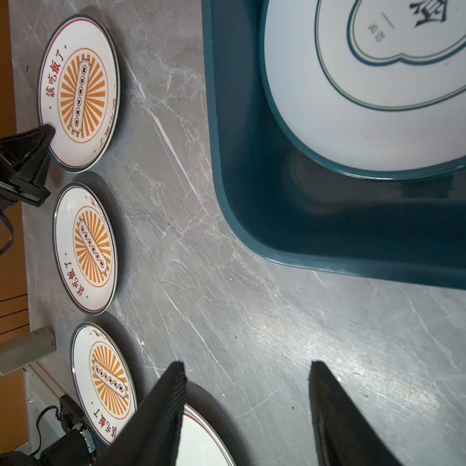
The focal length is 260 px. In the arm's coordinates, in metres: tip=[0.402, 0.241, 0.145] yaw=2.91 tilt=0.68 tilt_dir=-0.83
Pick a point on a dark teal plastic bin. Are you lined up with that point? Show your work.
Dark teal plastic bin: pixel (246, 181)
Going straight down, the gripper lands at: (337, 279)
Error right in the picture ≈ -0.046 m
Error up in the picture ≈ 0.069 m
Picture right, in the arm's axes = (cos(yaw), sin(yaw)) = (cos(2.91), sin(2.91)) = (-0.973, 0.230)
Picture up, in the arm's axes = (-sin(yaw), cos(yaw)) = (-0.230, -0.973)
Move = error right × picture right + error up × picture up = -0.046 × (-0.973, 0.230) + 0.069 × (-0.230, -0.973) = (0.029, -0.078) m
Goal = tip + move = (0.402, 0.241) + (0.029, -0.078) = (0.431, 0.163) m
Length of the move = √(0.029² + (-0.078)²) = 0.083 m
Lined up (within 0.02 m)? 0.083 ≥ 0.02, so no
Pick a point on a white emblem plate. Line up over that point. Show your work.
White emblem plate: pixel (407, 101)
Going straight down, the gripper lands at: (337, 279)
Error right in the picture ≈ 0.042 m
Error up in the picture ≈ 0.112 m
Picture right, in the arm's axes = (cos(yaw), sin(yaw)) = (cos(2.91), sin(2.91)) = (-0.973, 0.230)
Picture up, in the arm's axes = (-sin(yaw), cos(yaw)) = (-0.230, -0.973)
Move = error right × picture right + error up × picture up = 0.042 × (-0.973, 0.230) + 0.112 × (-0.230, -0.973) = (-0.067, -0.099) m
Goal = tip + move = (0.402, 0.241) + (-0.067, -0.099) = (0.335, 0.142) m
Length of the move = √((-0.067)² + (-0.099)²) = 0.120 m
Already lined up (within 0.02 m)? 0.120 ≥ 0.02, so no
